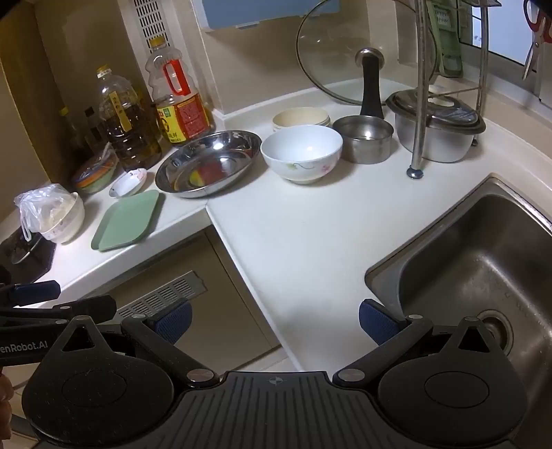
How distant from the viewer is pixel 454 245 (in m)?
0.385

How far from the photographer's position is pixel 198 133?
0.585m

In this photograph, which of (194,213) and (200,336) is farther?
(200,336)

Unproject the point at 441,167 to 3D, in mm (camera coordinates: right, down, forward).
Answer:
(301, -128, 383)

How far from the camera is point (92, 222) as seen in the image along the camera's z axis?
47.9 centimetres

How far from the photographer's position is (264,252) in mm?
329

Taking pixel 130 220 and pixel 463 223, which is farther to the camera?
pixel 130 220

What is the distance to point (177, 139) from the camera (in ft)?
1.904

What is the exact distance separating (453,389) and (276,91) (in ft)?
2.119

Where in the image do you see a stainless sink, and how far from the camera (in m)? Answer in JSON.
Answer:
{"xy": [483, 263], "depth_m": 0.424}

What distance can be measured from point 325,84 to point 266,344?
0.875m

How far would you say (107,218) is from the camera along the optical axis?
454mm

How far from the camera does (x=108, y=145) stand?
0.596 metres

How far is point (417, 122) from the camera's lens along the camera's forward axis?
31.2cm

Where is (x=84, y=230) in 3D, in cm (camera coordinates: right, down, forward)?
(-41.6, -2.0, 46.8)

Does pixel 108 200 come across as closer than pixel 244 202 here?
No

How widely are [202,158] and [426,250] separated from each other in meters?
0.457

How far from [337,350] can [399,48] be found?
718 mm
